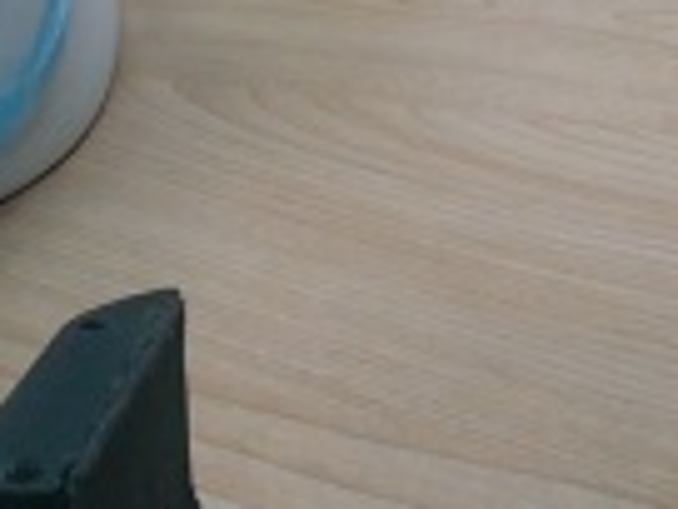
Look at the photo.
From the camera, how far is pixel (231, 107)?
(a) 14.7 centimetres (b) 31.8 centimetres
b
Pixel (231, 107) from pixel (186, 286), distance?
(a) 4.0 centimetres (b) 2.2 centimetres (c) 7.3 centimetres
c
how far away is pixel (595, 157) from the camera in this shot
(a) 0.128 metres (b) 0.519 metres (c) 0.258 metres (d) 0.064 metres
c
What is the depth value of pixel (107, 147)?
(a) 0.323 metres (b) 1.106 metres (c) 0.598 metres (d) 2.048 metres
a
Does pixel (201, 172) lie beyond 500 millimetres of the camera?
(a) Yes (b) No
b
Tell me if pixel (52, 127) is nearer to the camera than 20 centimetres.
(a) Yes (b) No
b
